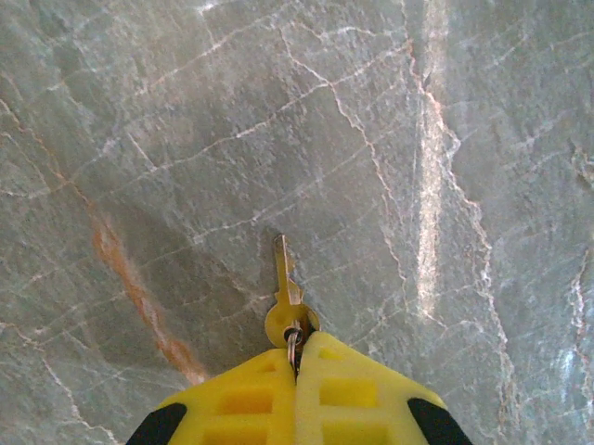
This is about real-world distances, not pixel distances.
The distance from pixel (184, 271) to pixel (579, 261) is 11 cm.
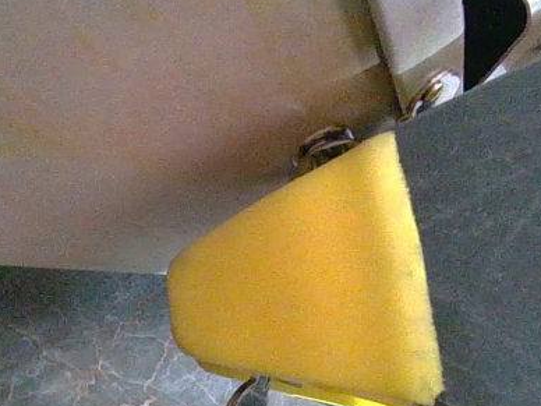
The distance from pixel (437, 182) to pixel (526, 388) is 3 cm.
